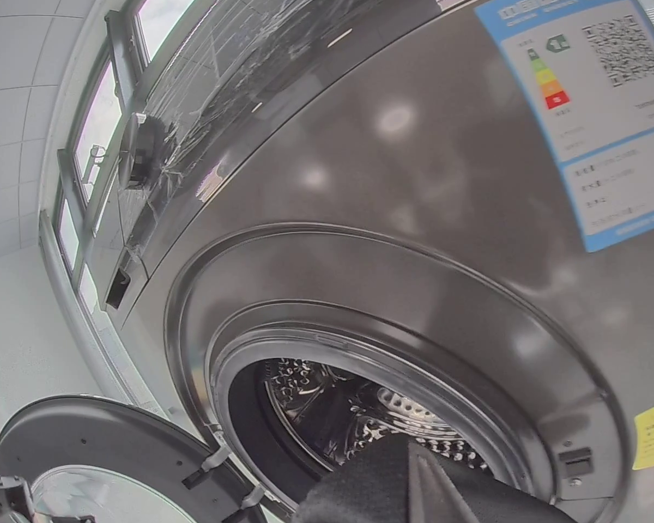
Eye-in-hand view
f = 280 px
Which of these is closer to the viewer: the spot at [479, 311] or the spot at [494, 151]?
The spot at [494, 151]
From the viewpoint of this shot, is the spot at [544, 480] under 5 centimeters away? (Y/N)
N
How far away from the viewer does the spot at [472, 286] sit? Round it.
12 centimeters
